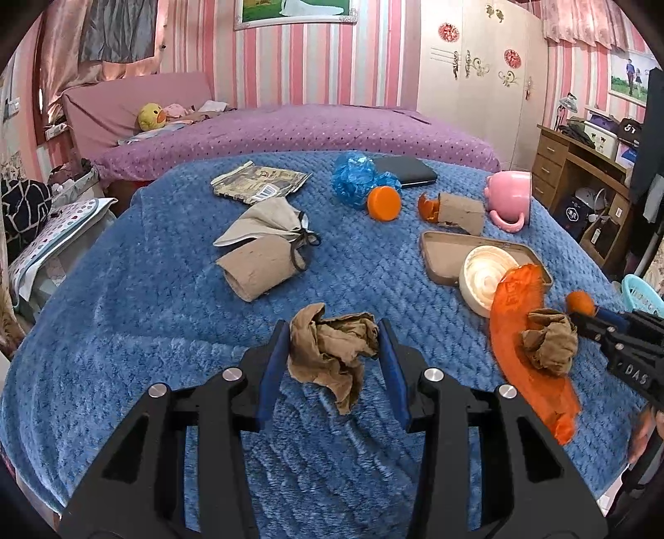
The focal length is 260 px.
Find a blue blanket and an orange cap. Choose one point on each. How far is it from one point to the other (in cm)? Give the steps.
Blue blanket: at (148, 309), depth ≈ 16.5 cm
Orange cap: at (384, 202), depth ≈ 27.2 cm
Gap across the image ≈ 22.9 cm
Depth gap = 27.2 − 16.5 = 10.7 cm
Straight-line distance = √(gap across the image² + depth gap²) = √(22.9² + 10.7²) = 25.3 cm
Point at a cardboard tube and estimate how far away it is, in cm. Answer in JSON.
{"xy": [257, 266], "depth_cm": 18.1}
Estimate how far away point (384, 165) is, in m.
0.376
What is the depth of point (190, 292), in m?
0.184
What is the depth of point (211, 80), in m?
2.161
